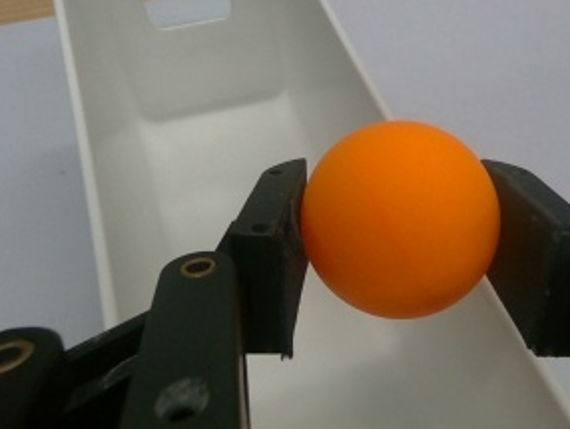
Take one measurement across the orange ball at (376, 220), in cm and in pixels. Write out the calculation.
Physical size ~ 4.1 cm
Opposite edges: (301, 220), (499, 220)
Size in the image = 499 - 301 = 198 px
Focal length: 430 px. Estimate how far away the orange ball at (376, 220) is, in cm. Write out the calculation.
Distance from the camera = focal length * physical size / size in the image = 430 * 4.1 / 198 = 8.9 cm
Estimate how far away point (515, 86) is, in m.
0.299
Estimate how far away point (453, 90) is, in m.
0.293
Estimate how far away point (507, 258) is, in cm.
8.9
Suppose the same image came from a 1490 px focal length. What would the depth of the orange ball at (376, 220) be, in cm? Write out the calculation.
Distance from the camera = focal length * physical size / size in the image = 1490 * 4.1 / 198 = 30.9 cm
